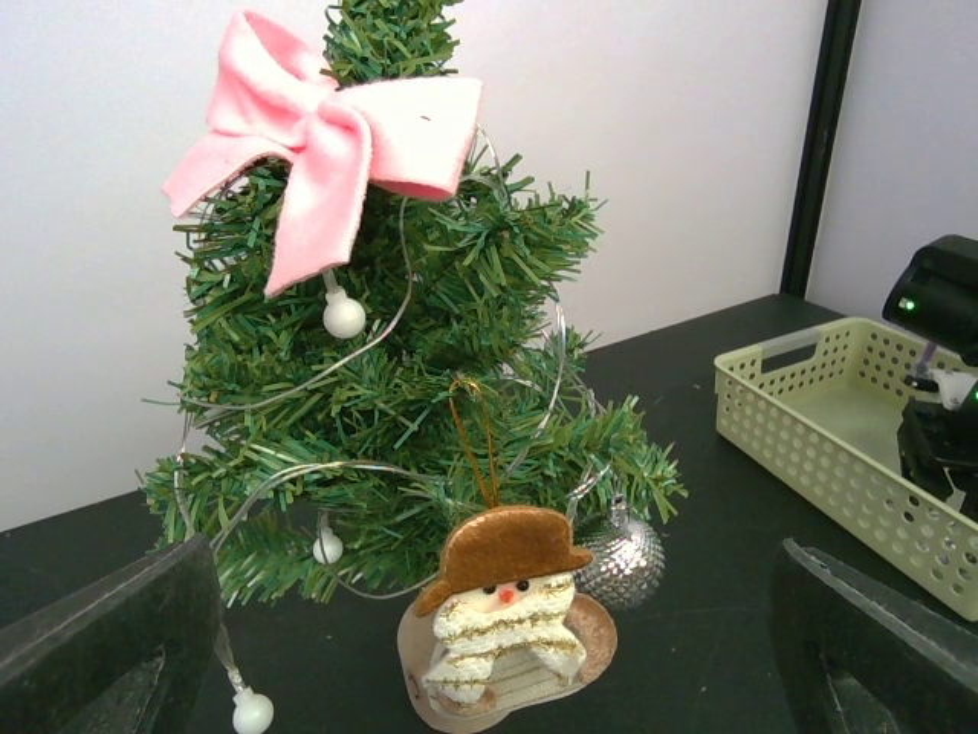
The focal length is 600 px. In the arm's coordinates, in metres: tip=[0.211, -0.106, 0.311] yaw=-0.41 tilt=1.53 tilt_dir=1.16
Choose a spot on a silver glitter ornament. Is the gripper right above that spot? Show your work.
Silver glitter ornament: pixel (622, 577)
Where the gripper would land: below the image
Error right in the image ~ 0.048 m
Error up in the image ~ 0.126 m
Image right, in the arm's axes = (cos(yaw), sin(yaw)) = (cos(-0.41), sin(-0.41)) = (0.917, -0.399)
Image up, in the arm's axes = (-sin(yaw), cos(yaw)) = (0.399, 0.917)
Move = error right * image right + error up * image up = 0.048 * (0.917, -0.399) + 0.126 * (0.399, 0.917) = (0.094, 0.096) m
Target = tip + move = (0.211, -0.106) + (0.094, 0.096) = (0.305, -0.010) m
Distance to move = sqrt(0.094**2 + 0.096**2) = 0.134 m
Lined up (within 0.02 m)? 0.134 >= 0.02, so no
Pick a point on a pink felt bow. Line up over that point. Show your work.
Pink felt bow: pixel (399, 136)
Where the gripper would land: below the image
Error right in the image ~ -0.026 m
Error up in the image ~ 0.122 m
Image right, in the arm's axes = (cos(yaw), sin(yaw)) = (cos(-0.41), sin(-0.41)) = (0.917, -0.399)
Image up, in the arm's axes = (-sin(yaw), cos(yaw)) = (0.399, 0.917)
Move = error right * image right + error up * image up = -0.026 * (0.917, -0.399) + 0.122 * (0.399, 0.917) = (0.025, 0.122) m
Target = tip + move = (0.211, -0.106) + (0.025, 0.122) = (0.236, 0.016) m
Distance to move = sqrt(0.025**2 + 0.122**2) = 0.125 m
Lined up before moving (within 0.02 m)? 0.125 >= 0.02, so no
